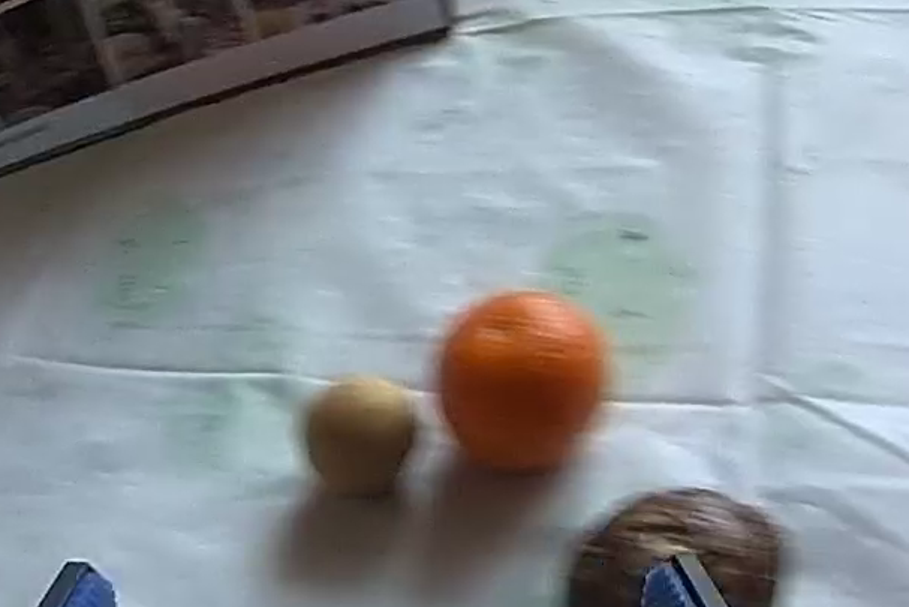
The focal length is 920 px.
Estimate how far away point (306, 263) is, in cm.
27.5
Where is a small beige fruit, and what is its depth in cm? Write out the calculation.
Pixel: (358, 421)
Edges: (360, 376), (360, 495)
Apparent span = 495 - 376 = 119 px
Actual span ≈ 2.6 cm
Distance from the camera = focal length × actual span / apparent span = 920 × 2.6 / 119 = 20.1 cm
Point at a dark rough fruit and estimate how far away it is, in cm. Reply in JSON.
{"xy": [733, 537], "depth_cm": 14.8}
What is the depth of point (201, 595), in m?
0.197
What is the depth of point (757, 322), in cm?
20.6
